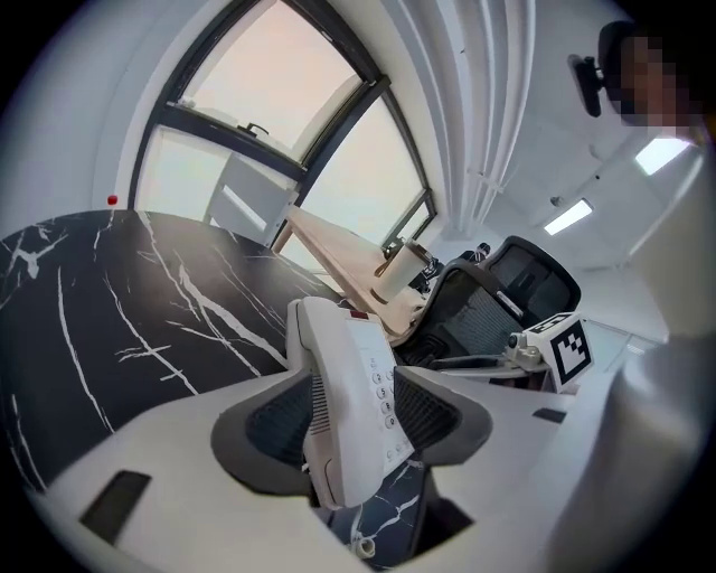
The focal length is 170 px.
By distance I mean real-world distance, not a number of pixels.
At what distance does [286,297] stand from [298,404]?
0.790ft

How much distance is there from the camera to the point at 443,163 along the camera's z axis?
132.8 cm

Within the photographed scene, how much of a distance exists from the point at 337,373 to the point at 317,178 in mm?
1179

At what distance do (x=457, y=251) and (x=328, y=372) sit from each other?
12.714ft

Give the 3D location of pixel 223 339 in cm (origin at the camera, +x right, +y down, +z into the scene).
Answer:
(-14.7, 6.0, 15.6)

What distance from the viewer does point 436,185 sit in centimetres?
179.2

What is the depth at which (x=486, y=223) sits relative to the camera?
9.661ft

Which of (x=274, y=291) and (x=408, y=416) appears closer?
(x=408, y=416)

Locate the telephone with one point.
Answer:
(352,393)

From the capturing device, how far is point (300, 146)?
83.8cm

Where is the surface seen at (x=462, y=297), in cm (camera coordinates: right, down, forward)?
(35.4, 3.6, 50.4)

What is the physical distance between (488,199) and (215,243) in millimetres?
2351

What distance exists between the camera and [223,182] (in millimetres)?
436

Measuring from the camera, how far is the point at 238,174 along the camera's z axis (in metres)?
0.411

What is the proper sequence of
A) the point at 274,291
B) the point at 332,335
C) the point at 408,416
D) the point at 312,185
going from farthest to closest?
the point at 312,185, the point at 274,291, the point at 332,335, the point at 408,416

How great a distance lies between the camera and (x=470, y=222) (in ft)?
8.086

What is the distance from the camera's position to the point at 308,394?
81 millimetres

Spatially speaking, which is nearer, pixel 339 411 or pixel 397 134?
pixel 339 411
